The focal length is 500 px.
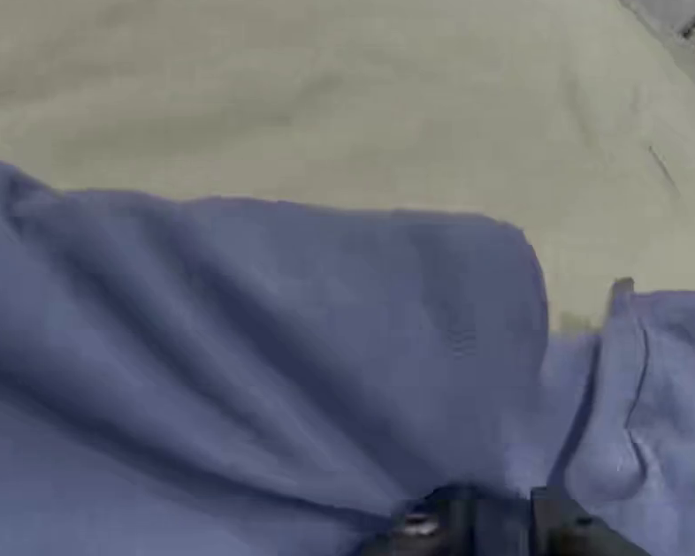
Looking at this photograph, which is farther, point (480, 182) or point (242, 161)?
point (480, 182)

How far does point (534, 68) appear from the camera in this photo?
0.338 m

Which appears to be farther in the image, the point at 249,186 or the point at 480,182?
the point at 480,182

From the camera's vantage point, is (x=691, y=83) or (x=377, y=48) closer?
(x=377, y=48)

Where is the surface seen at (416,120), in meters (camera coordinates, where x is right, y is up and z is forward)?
(0.030, 0.074, 0.230)

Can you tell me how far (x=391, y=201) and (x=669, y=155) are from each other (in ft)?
1.104

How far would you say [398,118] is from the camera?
0.736 feet

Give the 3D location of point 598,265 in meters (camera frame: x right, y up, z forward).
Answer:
(0.123, 0.006, 0.227)

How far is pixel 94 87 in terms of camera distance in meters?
0.165

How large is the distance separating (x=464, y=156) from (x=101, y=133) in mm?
157

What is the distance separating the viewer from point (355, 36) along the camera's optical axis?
253mm

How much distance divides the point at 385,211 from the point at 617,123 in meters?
0.282

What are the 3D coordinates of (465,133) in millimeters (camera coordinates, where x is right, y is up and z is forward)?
(57, 74, 243)

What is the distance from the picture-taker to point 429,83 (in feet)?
0.837

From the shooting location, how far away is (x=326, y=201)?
0.179m

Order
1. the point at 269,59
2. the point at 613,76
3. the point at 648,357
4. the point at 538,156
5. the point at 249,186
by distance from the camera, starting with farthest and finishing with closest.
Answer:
the point at 613,76
the point at 538,156
the point at 269,59
the point at 249,186
the point at 648,357

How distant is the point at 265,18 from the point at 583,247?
0.196 meters

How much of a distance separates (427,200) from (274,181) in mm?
64

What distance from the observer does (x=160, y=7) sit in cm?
20.3

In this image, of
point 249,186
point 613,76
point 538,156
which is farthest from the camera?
point 613,76

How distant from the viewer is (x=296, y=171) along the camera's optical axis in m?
0.182

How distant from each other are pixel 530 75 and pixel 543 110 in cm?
4.5

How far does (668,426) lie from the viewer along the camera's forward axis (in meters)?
0.125
